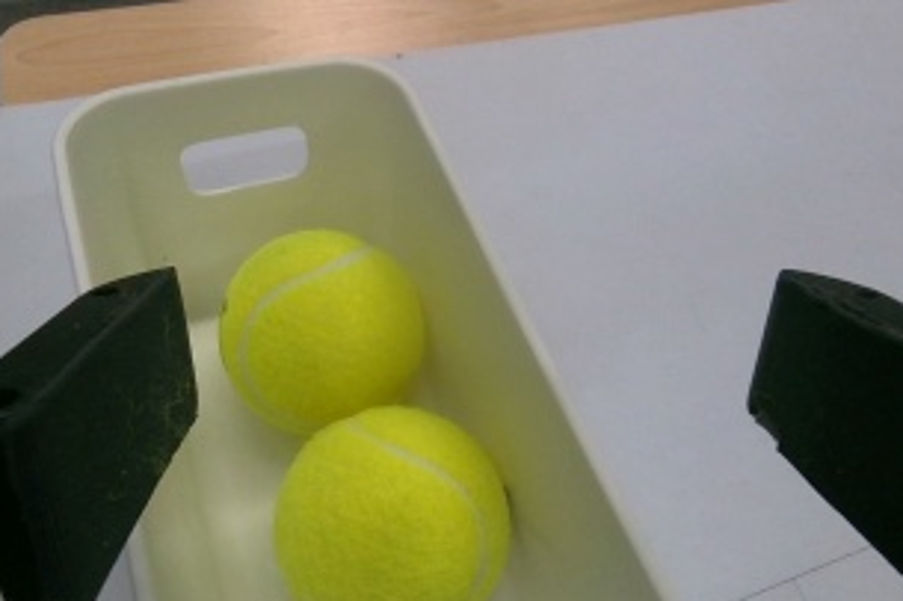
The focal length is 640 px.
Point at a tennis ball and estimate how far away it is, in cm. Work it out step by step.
Location: (392, 504)
Opposite edges: (276, 529), (507, 529)
Size in pixels = 507 − 276 = 231 px
Actual size ≈ 6.2 cm
Distance from the camera = focal length × actual size / size in pixels = 640 × 6.2 / 231 = 17.2 cm
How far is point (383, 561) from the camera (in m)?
0.16
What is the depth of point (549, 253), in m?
0.28
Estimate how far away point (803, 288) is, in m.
0.08
